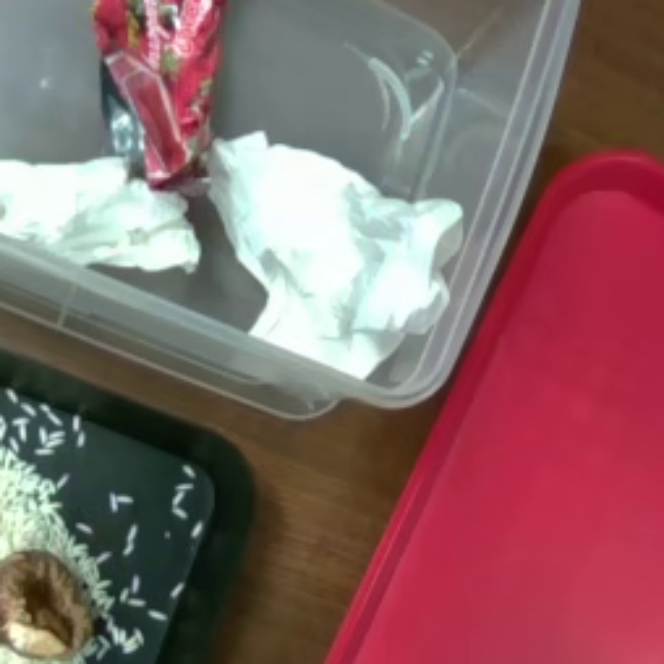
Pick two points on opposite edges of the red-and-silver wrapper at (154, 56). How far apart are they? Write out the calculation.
Real span ~ 4.6 cm
Edges: (101, 49), (215, 66)
Span in pixels = sqrt((215 - 101)**2 + (66 - 49)**2) = 115 px
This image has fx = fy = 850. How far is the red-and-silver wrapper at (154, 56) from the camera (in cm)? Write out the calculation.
Depth = focal length * real span / span in pixels = 850 * 4.6 / 115 = 34.0 cm
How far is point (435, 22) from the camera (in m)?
0.366
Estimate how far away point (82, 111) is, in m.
0.347
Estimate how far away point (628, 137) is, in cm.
40.8
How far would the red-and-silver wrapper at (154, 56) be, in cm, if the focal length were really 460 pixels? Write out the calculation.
Depth = focal length * real span / span in pixels = 460 * 4.6 / 115 = 18.4 cm
